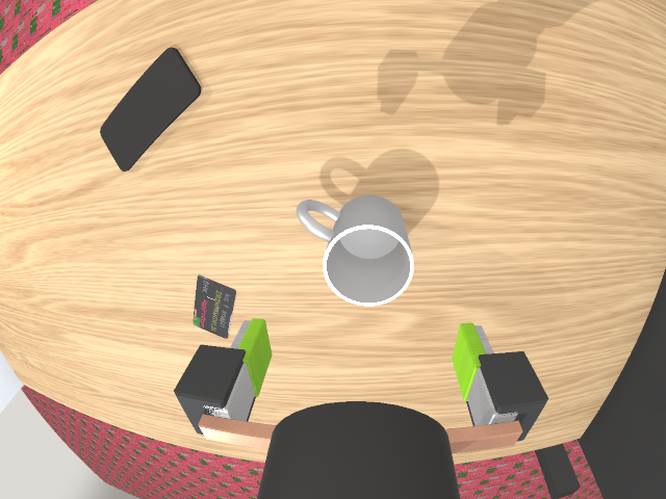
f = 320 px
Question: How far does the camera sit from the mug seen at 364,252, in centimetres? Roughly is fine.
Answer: 33 centimetres

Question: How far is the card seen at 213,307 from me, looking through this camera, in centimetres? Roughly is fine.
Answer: 39 centimetres

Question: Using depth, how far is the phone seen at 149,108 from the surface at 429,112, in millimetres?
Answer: 290 millimetres

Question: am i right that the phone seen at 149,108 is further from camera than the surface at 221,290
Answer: no

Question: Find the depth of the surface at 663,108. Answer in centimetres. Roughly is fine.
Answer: 21 centimetres

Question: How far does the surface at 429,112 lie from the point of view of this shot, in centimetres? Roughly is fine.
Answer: 27 centimetres

